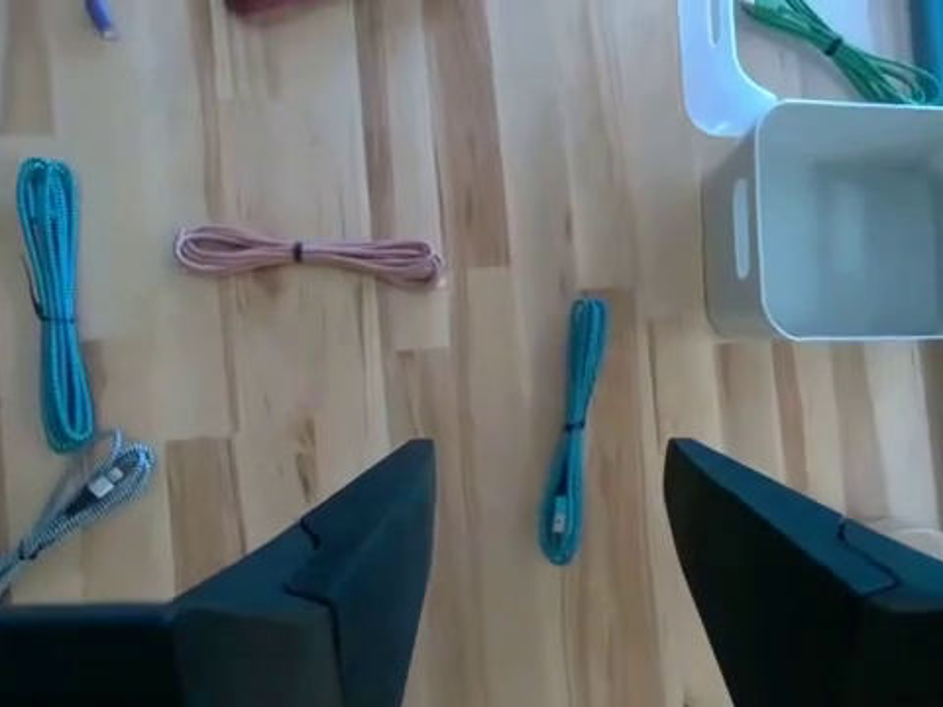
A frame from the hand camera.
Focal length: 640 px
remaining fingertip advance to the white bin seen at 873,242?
360 millimetres forward.
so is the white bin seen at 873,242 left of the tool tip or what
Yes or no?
No.
